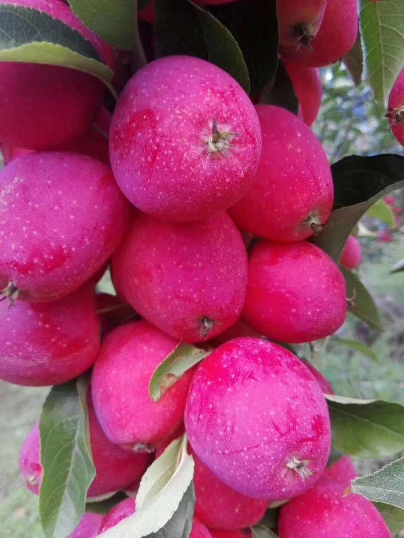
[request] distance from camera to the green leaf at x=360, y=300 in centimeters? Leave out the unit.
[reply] 29.4
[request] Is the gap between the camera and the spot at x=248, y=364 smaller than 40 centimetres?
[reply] Yes
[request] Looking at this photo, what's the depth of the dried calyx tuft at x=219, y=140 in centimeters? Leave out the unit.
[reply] 18.2
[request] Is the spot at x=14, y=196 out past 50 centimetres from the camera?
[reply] No
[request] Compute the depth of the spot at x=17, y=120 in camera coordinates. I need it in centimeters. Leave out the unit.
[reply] 19.6
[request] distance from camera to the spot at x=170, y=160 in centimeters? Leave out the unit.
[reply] 18.4
